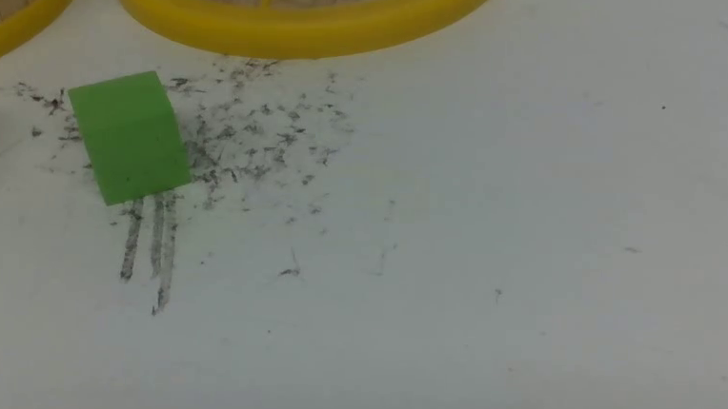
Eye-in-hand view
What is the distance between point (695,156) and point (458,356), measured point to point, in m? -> 0.146
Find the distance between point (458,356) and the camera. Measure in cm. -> 27.6
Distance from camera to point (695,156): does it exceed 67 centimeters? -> Nope
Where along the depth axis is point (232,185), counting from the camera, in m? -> 0.345
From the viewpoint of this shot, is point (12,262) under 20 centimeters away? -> Nope
